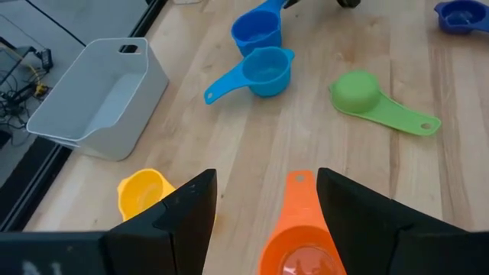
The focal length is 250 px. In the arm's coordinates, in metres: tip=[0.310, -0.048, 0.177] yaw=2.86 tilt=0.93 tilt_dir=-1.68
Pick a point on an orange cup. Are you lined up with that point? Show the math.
Orange cup: at (301, 248)
Spot straight below the gripper: (293, 244)
Offset right in the picture ≈ 0.007 m
Offset up in the picture ≈ -0.001 m
Picture right, in the arm's axes = (cos(yaw), sin(yaw)) = (cos(2.86), sin(2.86)) = (-0.961, 0.278)
Picture up, in the arm's axes = (-sin(yaw), cos(yaw)) = (-0.278, -0.961)
Move = offset right × picture right + offset up × picture up = 0.007 × (-0.961, 0.278) + (-0.001) × (-0.278, -0.961) = (-0.006, 0.003) m
Goal = tip + move = (0.310, -0.048) + (-0.006, 0.003) = (0.304, -0.045) m
Length of the move = √((-0.006)² + 0.003²) = 0.007 m
Lined up (within 0.02 m)? 0.007 < 0.02, so yes
